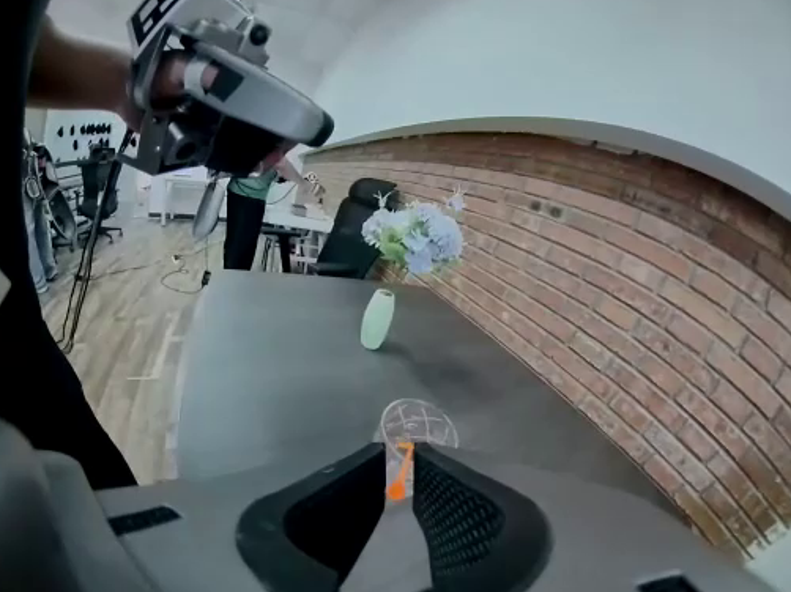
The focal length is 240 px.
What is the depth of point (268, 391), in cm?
31.7
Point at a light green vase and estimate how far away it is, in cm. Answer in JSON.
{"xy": [377, 321], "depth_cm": 47.3}
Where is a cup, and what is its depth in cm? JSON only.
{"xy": [418, 427], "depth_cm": 28.3}
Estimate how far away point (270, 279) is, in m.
0.616
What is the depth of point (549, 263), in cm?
61.9
